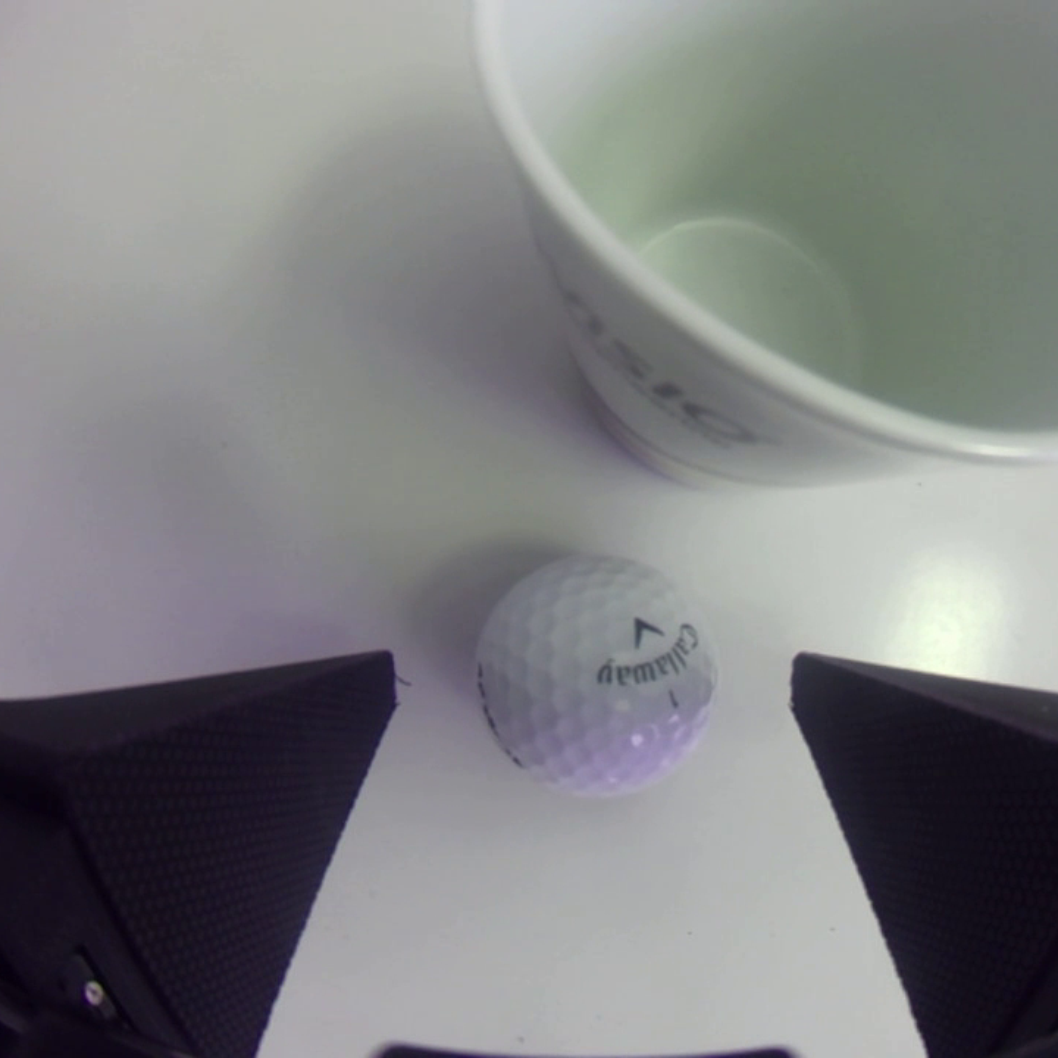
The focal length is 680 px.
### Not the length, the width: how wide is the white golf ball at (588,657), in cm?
3.7 centimetres

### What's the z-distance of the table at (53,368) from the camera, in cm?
14.2 centimetres

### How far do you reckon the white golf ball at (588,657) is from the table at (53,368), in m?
0.172 metres

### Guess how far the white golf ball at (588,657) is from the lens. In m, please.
0.097 metres

